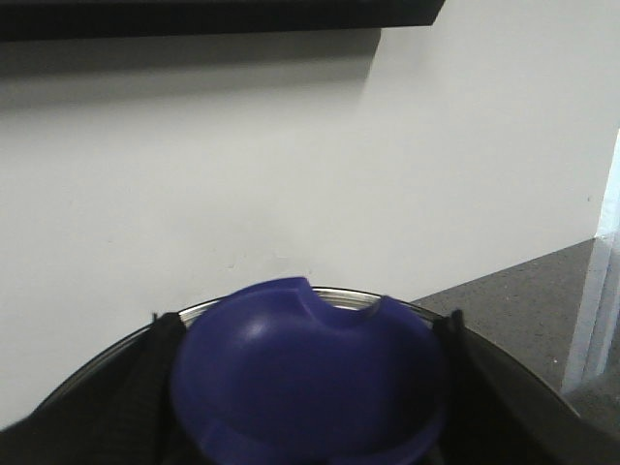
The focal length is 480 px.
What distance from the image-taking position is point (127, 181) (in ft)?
1.16

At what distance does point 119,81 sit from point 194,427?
11.71 inches

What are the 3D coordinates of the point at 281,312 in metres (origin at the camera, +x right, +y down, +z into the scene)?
(-0.007, 0.023, 0.110)

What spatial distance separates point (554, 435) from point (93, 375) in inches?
2.83

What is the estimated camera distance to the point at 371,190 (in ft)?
1.53

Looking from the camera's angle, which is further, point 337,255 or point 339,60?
point 337,255

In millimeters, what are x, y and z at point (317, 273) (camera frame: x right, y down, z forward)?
(7, 59, 467)

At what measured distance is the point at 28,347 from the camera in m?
0.36

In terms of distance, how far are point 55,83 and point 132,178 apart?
0.261ft

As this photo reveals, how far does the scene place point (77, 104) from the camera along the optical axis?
12.69 inches

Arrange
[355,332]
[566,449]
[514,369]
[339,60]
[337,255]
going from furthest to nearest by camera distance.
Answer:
[337,255] → [339,60] → [355,332] → [514,369] → [566,449]

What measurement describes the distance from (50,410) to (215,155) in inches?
12.65

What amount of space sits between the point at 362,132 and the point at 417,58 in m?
0.09

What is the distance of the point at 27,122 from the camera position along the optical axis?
312 millimetres

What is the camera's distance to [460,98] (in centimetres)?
48.3

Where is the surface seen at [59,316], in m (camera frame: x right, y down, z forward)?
(-0.188, 0.077, 0.361)

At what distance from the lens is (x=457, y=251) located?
553 mm

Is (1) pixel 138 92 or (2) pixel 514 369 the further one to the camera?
(1) pixel 138 92

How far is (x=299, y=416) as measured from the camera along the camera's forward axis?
9.5 cm

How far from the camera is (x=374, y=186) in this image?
0.47 meters

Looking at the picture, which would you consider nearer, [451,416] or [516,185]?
[451,416]

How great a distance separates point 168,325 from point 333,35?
1.137ft

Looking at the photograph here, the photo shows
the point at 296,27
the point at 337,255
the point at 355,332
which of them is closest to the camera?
the point at 355,332
